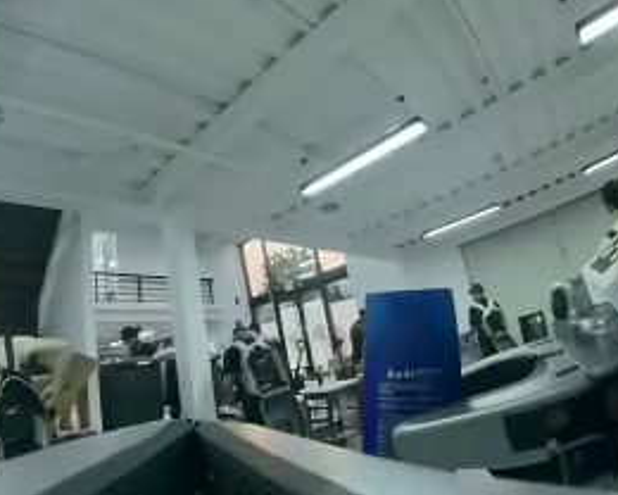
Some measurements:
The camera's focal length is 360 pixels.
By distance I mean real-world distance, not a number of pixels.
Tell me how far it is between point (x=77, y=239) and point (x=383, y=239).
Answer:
Approx. 4.21 m
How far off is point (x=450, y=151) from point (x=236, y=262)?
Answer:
Approx. 3.57 m
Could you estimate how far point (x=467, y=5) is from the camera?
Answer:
Approx. 2.20 m
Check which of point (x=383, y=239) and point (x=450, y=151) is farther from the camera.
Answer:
Point (x=383, y=239)
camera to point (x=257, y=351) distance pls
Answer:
Approx. 2.87 m
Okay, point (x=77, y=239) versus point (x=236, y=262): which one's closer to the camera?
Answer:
Point (x=77, y=239)
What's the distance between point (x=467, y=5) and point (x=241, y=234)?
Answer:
Approx. 3.06 m
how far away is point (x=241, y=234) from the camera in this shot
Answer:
Approx. 4.14 m
